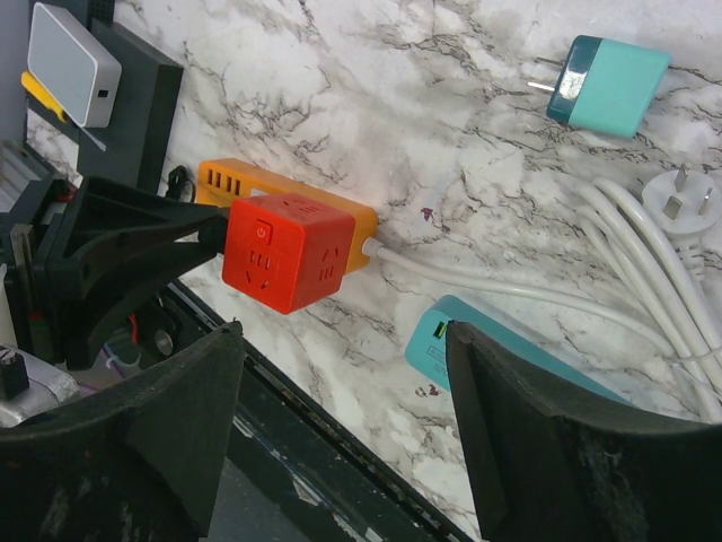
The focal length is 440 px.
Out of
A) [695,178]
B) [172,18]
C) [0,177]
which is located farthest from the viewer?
[0,177]

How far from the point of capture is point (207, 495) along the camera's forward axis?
4.40 inches

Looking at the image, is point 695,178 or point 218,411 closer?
point 218,411

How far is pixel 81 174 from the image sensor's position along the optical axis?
1.540 ft

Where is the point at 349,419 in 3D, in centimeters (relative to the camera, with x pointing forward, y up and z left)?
(39.4, -13.0, 1.4)

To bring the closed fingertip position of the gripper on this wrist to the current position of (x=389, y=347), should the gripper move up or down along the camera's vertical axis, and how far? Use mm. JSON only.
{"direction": "down", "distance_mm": 39}

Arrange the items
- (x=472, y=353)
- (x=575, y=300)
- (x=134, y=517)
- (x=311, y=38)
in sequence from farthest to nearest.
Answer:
1. (x=311, y=38)
2. (x=575, y=300)
3. (x=472, y=353)
4. (x=134, y=517)

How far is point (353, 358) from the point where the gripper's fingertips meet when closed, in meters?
0.232

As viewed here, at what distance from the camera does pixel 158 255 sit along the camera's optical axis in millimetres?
285

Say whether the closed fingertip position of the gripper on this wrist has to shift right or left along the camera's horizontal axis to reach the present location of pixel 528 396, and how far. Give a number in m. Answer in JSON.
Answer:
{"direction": "right", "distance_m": 0.036}

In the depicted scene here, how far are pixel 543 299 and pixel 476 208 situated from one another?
7.3 centimetres

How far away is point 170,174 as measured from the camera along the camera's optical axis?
42.5 cm

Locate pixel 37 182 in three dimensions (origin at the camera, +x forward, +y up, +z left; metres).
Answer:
(0.238, 0.050, 0.178)

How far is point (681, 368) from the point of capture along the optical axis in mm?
251

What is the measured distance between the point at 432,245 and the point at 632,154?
0.131 meters

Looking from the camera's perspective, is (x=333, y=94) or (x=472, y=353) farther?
(x=333, y=94)

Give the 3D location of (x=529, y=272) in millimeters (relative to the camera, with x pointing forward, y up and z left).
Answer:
(283, 1, -106)

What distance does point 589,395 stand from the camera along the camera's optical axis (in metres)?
0.083

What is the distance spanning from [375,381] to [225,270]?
6.20 inches

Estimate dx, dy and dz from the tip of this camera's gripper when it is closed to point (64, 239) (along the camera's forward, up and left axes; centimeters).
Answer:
(5.6, 3.5, 13.4)

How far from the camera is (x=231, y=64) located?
36.4 centimetres

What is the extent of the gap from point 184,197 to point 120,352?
25.9 centimetres

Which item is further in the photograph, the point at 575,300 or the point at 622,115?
the point at 575,300

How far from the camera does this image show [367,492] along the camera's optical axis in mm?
406

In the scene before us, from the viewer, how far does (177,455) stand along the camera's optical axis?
9.5 centimetres

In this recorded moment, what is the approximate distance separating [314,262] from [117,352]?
43.5 cm

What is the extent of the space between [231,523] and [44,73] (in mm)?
526
